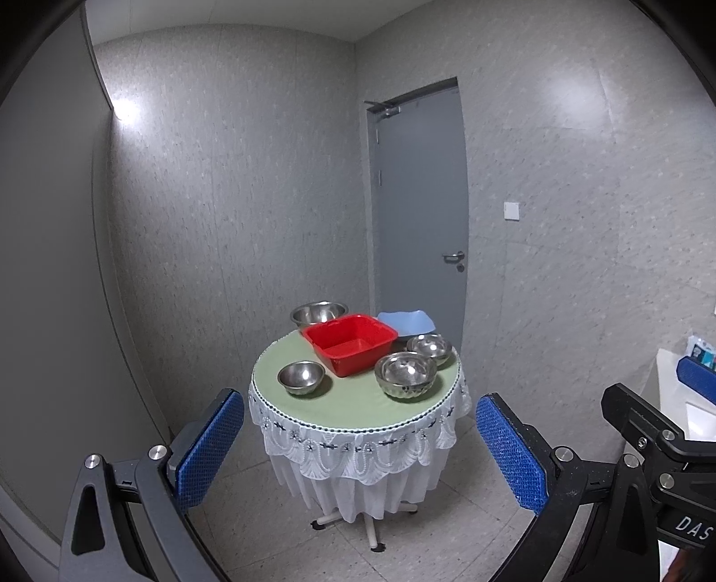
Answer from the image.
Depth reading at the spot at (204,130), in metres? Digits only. 1.42
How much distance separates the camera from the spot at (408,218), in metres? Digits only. 1.81
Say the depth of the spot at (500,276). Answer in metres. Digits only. 1.34
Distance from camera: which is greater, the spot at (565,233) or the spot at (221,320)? spot at (221,320)
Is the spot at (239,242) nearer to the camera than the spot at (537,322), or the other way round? spot at (537,322)
